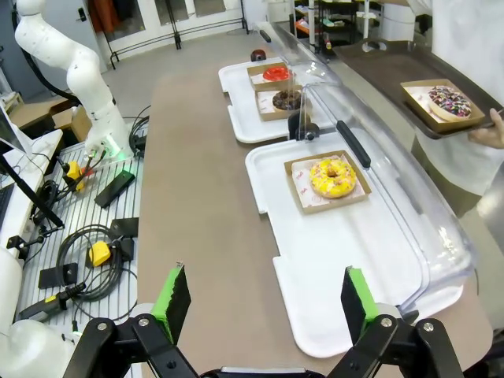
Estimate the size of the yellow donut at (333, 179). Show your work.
Actual size ≈ 9.3 cm
Edges: (310, 178), (356, 178)
Apparent size = 356 - 310 = 46 px
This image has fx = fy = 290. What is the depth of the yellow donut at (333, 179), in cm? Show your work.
Depth = focal length × actual size / apparent size = 290 × 9.3 / 46 = 58.6 cm
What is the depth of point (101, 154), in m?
0.927
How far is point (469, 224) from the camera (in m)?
1.381
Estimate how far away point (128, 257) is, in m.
0.695
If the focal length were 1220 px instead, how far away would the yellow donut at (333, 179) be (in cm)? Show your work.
Depth = focal length × actual size / apparent size = 1220 × 9.3 / 46 = 246.7 cm
